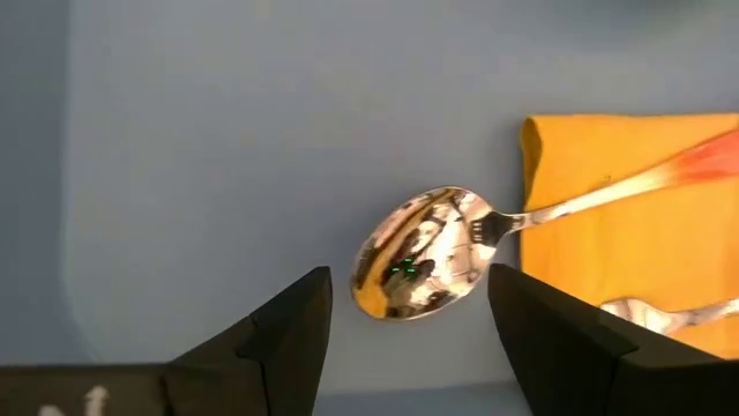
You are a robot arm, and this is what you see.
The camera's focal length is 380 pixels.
[request] State the lateral offset of the napkin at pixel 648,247 with respect to the gripper tips. (in centimeters) Digits only. Positive means right.
[reply] 11.5
[request] whats the distance gripper tips -> the spoon at pixel 427,252
(in centimeters) Digits only.
[reply] 1.8
